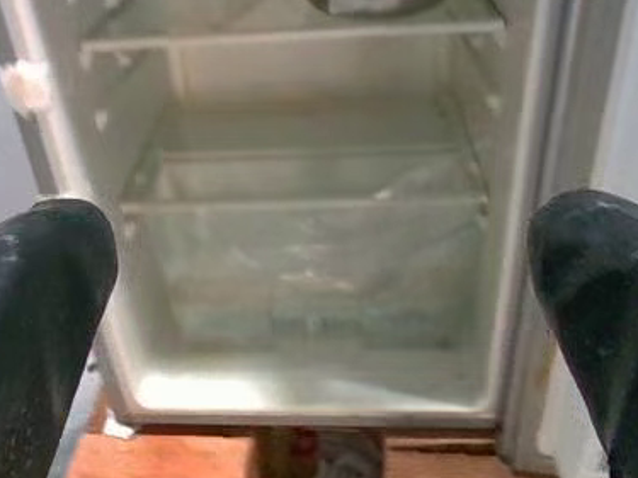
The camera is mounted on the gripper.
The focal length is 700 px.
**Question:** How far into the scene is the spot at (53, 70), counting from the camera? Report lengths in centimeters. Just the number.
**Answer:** 57.5

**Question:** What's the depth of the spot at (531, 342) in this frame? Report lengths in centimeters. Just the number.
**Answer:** 64.7

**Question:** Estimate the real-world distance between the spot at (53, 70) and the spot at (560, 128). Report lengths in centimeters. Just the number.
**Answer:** 41.7

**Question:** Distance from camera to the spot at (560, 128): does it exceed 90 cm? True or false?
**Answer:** False

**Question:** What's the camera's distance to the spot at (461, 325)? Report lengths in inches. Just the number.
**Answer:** 32.7

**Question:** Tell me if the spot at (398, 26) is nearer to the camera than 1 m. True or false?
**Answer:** True

